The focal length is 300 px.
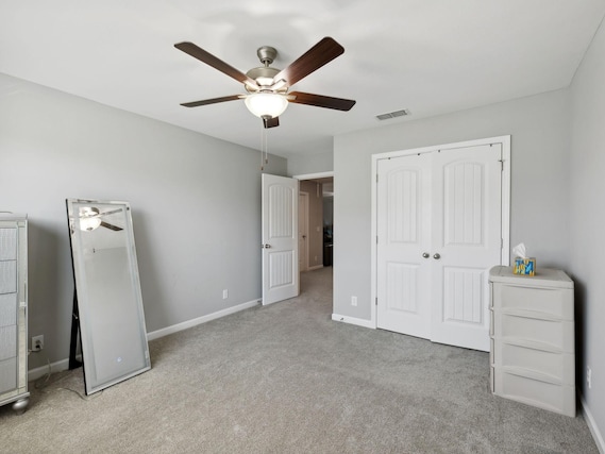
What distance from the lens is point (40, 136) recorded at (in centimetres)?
249

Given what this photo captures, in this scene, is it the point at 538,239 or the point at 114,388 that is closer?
the point at 114,388

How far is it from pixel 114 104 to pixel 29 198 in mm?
1172

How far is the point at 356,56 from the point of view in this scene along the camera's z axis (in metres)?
2.16

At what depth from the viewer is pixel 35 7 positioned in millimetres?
1614

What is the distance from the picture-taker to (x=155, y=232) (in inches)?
133

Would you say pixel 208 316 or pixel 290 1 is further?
pixel 208 316

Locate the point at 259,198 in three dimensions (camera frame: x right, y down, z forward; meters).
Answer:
(-0.69, -0.46, 4.84)

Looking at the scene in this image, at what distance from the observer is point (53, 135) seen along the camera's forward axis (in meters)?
2.57

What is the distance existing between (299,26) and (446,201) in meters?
2.31

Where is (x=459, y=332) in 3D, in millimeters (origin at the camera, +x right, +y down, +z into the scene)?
(1633, 1097, 3237)

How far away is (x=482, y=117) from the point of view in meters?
3.12

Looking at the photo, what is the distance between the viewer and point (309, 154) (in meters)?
5.04

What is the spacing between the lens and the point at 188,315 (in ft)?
12.2

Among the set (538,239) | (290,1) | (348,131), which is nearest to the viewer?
(290,1)

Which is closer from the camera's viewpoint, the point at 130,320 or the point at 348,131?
the point at 130,320

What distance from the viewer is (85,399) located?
2.20 meters

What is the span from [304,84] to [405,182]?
1674mm

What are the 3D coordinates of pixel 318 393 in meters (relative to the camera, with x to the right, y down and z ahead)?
(0.12, 1.27, 2.32)

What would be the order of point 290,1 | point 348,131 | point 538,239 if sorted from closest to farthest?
point 290,1 → point 538,239 → point 348,131

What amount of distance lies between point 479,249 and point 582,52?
5.64ft

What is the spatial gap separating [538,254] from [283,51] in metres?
2.83

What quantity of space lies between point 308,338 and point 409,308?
121cm
